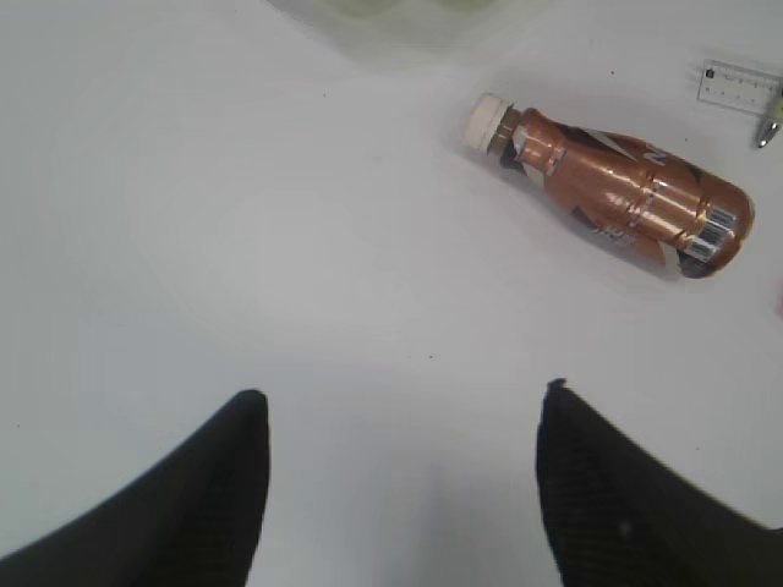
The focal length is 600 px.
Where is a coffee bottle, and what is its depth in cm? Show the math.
Location: (624, 197)
Endpoints: (471, 112), (741, 247)
Size in the image = sqrt((741 - 471)^2 + (247 - 112)^2) = 302 px
Actual size ≈ 16.4 cm
Depth = focal length * actual size / size in the image = 600 * 16.4 / 302 = 32.6 cm
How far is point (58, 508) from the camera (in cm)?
35.5
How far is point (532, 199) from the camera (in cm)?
38.3
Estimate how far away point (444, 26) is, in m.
0.398
